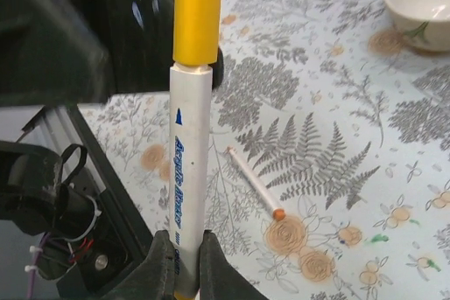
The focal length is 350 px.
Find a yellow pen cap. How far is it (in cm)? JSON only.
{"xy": [197, 0], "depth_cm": 8.5}
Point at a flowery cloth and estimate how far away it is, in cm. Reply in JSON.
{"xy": [351, 121], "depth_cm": 34.5}
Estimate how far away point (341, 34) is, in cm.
39.6
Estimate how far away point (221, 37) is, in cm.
50.0
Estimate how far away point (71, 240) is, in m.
0.448
